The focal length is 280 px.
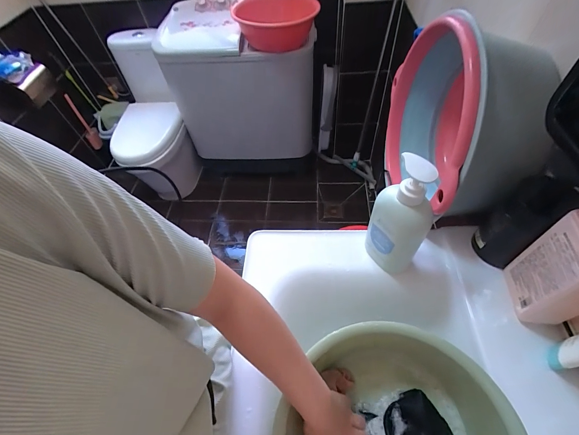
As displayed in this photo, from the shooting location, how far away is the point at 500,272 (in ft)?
1.550

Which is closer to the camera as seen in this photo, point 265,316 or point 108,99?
point 265,316

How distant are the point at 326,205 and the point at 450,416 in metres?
1.334

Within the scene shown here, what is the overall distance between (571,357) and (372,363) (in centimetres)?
27.1

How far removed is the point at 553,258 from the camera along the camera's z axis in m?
0.362

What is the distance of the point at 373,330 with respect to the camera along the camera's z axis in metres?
0.412

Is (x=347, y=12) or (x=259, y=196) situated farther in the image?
(x=259, y=196)

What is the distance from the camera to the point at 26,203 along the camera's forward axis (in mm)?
159

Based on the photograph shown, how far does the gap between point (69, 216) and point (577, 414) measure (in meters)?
0.619

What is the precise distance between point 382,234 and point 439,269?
133mm

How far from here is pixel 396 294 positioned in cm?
50.9

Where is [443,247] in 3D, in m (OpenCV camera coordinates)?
(0.283, 0.055, 0.521)

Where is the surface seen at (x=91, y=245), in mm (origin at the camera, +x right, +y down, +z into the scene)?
(-134, 19, 192)

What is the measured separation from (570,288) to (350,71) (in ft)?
4.676

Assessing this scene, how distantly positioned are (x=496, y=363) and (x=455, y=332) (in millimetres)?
67

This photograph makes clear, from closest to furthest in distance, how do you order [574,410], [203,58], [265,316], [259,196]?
[265,316]
[574,410]
[203,58]
[259,196]

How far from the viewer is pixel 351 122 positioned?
166.4cm

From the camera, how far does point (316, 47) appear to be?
1382 millimetres

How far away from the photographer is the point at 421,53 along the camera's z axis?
576 mm

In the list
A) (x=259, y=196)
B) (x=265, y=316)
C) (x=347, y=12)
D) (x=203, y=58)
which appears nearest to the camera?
(x=265, y=316)

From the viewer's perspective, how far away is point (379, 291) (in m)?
0.515

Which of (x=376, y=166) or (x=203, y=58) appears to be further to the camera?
(x=376, y=166)

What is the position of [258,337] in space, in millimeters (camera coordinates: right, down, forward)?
(-37, 142, 338)
